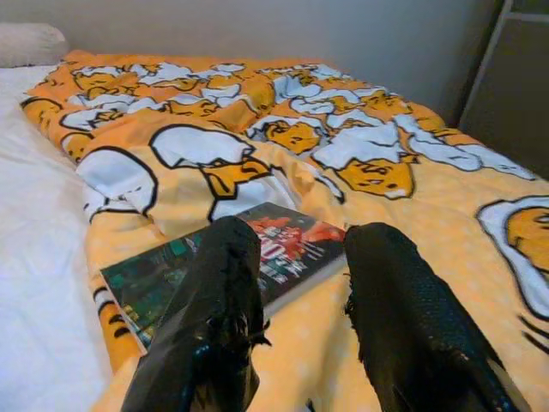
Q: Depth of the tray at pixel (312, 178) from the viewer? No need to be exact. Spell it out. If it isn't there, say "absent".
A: absent
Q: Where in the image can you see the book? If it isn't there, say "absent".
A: (292, 250)
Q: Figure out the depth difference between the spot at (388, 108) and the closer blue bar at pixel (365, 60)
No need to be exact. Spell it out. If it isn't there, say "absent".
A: absent
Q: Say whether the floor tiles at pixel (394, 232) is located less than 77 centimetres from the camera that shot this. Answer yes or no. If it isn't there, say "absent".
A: absent
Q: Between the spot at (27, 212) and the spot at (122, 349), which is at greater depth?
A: the spot at (27, 212)
